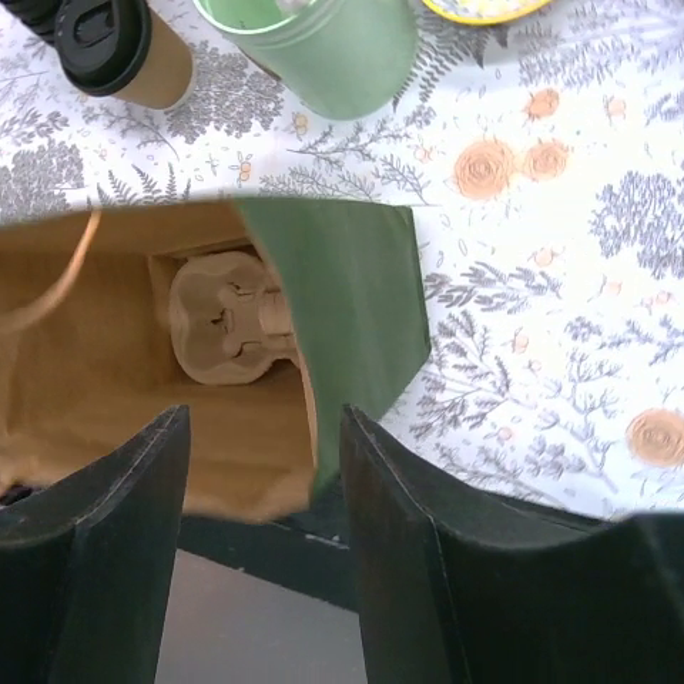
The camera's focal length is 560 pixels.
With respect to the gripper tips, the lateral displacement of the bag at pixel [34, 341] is one hundred forty-five millimetres to the left.
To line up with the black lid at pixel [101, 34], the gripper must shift left.
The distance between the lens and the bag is three hundred forty-nine millimetres.
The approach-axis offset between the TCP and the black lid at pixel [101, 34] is three hundred sixty-eight millimetres.
